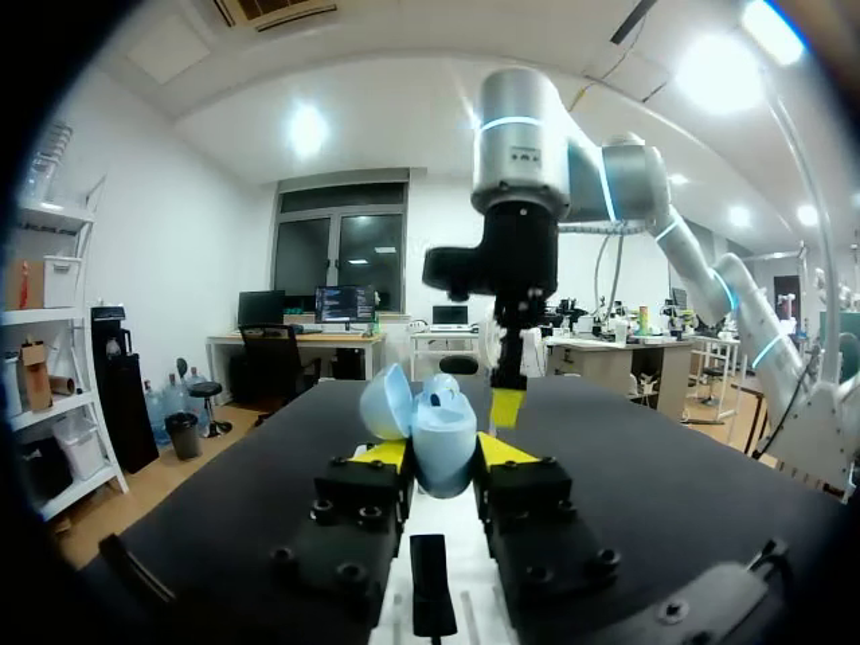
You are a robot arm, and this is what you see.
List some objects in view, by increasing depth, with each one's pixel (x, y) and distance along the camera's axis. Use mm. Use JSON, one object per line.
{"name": "black round stool", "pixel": [206, 390], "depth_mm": 1439}
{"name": "wooden desk", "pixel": [608, 364], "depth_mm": 1442}
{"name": "black office chair", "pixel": [276, 367], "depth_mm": 1599}
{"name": "black office chair", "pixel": [453, 364], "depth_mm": 1999}
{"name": "wooden desk", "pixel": [218, 347], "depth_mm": 2002}
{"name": "computer monitor", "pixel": [255, 308], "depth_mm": 2122}
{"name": "computer monitor", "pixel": [347, 305], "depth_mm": 2281}
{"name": "laptop", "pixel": [445, 317], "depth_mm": 2495}
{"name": "computer monitor", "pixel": [679, 296], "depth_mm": 2790}

